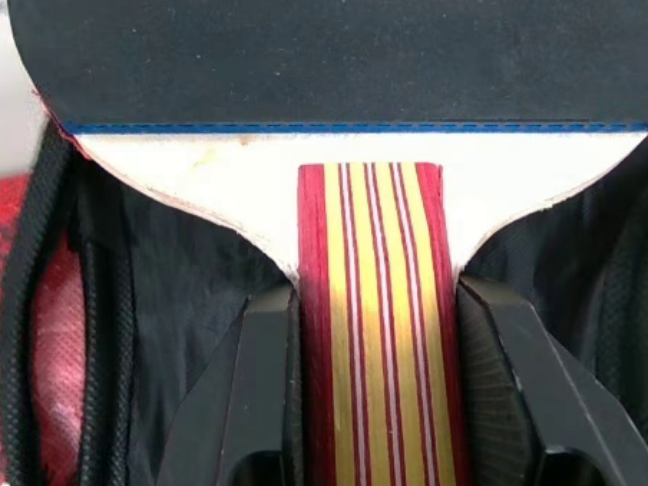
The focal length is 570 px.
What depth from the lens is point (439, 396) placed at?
3.21 inches

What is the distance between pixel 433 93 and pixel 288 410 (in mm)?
68

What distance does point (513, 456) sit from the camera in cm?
6.4

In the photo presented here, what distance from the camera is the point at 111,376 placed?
0.128 meters

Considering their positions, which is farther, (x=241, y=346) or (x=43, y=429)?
(x=43, y=429)

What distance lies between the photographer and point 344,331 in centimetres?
8.4

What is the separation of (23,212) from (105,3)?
5.4 cm

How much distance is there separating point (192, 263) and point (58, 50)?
0.172ft

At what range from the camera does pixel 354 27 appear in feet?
0.356

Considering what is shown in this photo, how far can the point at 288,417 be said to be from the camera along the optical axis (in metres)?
0.063

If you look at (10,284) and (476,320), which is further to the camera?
(10,284)

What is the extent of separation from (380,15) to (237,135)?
3.7cm

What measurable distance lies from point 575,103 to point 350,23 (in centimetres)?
4.5

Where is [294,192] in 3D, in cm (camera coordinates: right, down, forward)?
(-0.5, -0.9, 10.1)

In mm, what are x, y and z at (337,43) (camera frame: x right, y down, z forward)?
(3, -38, 108)

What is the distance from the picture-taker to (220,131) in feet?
0.341

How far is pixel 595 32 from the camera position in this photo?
110mm

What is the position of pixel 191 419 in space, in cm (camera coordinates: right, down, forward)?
(-1.5, 2.0, 6.4)

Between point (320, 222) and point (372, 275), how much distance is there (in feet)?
0.045

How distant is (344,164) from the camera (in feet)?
0.334
